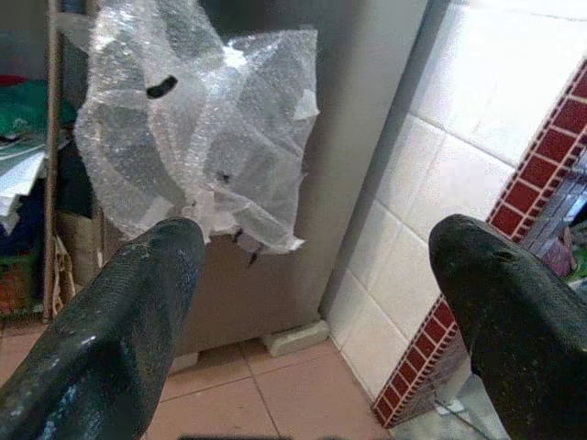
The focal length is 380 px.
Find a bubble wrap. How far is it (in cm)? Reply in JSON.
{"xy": [202, 137], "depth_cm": 52.7}
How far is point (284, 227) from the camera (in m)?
0.734
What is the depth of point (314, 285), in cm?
96.8
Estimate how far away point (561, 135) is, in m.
0.583
